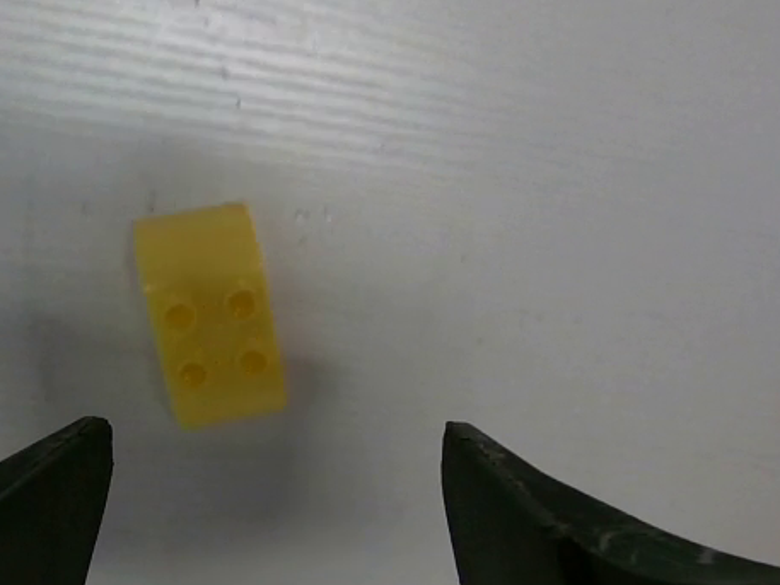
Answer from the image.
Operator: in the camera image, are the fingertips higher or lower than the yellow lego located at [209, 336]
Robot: lower
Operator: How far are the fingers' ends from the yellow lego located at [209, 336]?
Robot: 4.0 cm
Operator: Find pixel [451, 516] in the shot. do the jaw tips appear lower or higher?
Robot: higher
